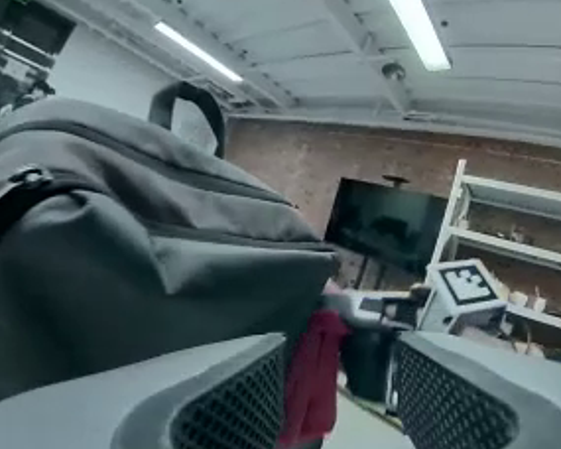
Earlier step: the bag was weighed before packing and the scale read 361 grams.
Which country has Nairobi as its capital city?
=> Kenya
Does point 321,6 appear closer to the camera than the cloth near 311,377 in this picture?
=> no
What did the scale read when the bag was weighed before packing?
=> The scale read 361 grams.
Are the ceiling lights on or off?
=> The ceiling lights are on.
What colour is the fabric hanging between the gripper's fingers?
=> Dark red
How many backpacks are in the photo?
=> One
